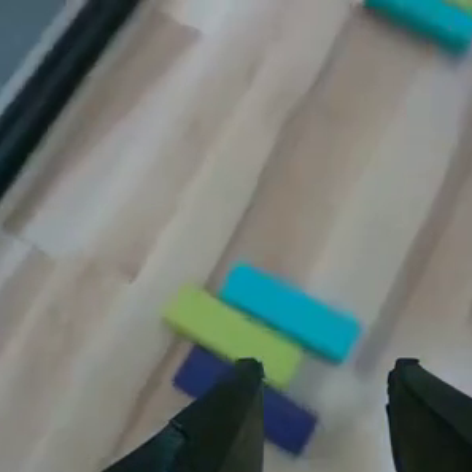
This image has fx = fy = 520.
**Need the yellow-green block at (201, 317)'s length. Report lengths in inches. Format: JSON**
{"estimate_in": 3.0}

**For a two-finger grasp, how wide is the yellow-green block at (201, 317), in inches? Format: JSON**
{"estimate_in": 0.9}

**From this vantage point, how far off is the yellow-green block at (201, 317), in inches? Format: JSON**
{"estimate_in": 10.8}

**Tell me the distance between the camera and the purple block at (288, 420). Report lengths in inches. Format: JSON**
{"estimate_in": 10.3}

